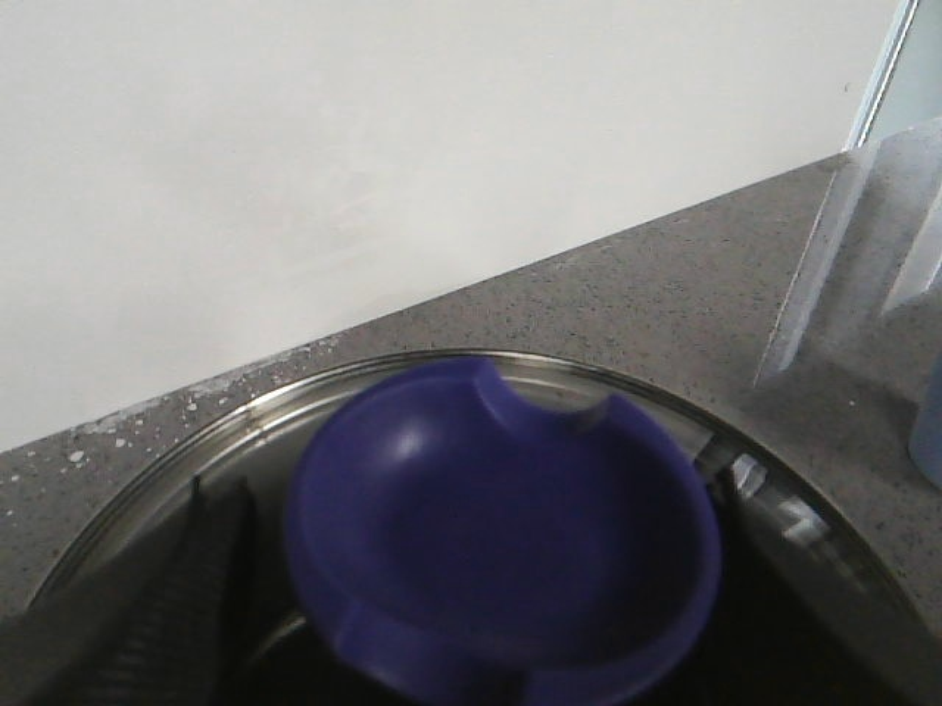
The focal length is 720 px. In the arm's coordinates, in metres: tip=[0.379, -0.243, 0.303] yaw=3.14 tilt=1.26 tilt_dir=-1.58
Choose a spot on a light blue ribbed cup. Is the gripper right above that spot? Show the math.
Light blue ribbed cup: pixel (920, 452)
Spot straight below the gripper: (469, 529)
Error right in the image ≈ 0.247 m
Error up in the image ≈ 0.184 m
Image right, in the arm's axes = (cos(yaw), sin(yaw)) = (cos(3.14), sin(3.14)) = (-1.000, 0.002)
Image up, in the arm's axes = (-sin(yaw), cos(yaw)) = (-0.002, -1.000)
Move = error right · image right + error up · image up = 0.247 · (-1.000, 0.002) + 0.184 · (-0.002, -1.000) = (-0.247, -0.184) m
Goal = tip + move = (0.379, -0.243) + (-0.247, -0.184) = (0.132, -0.427) m
Distance to move = √((-0.247)² + (-0.184)²) = 0.308 m
Lined up (within 0.02 m)? 0.308 ≥ 0.02, so no
